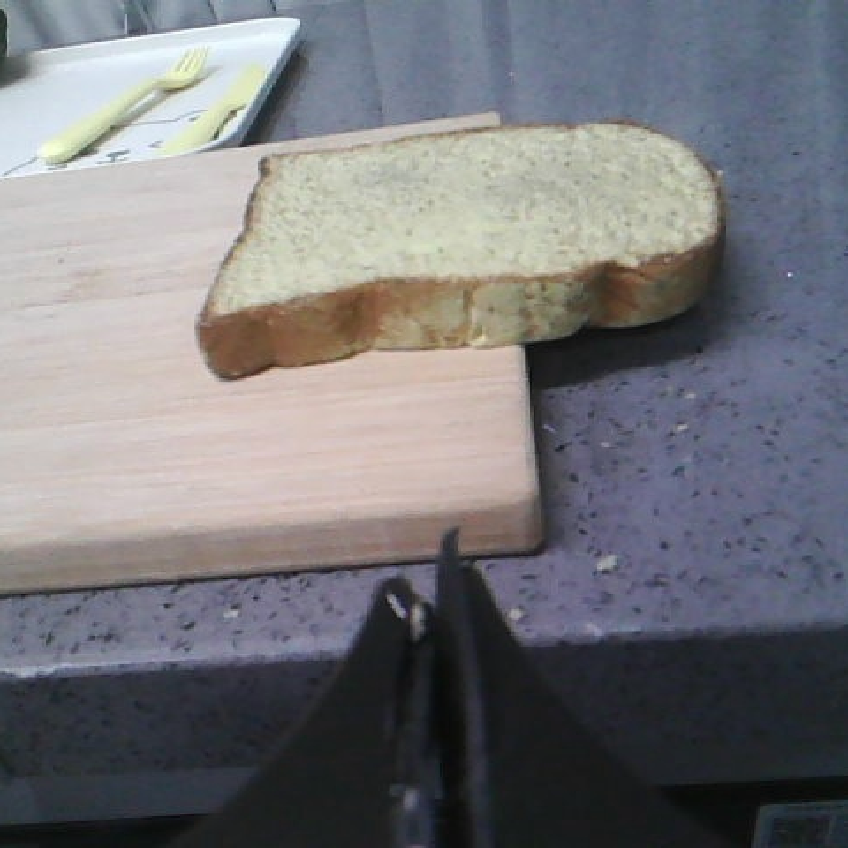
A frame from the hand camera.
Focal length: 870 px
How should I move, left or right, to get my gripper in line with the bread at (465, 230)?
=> Right
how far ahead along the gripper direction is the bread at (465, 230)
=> ~14.6 centimeters
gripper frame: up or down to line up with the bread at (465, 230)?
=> Up
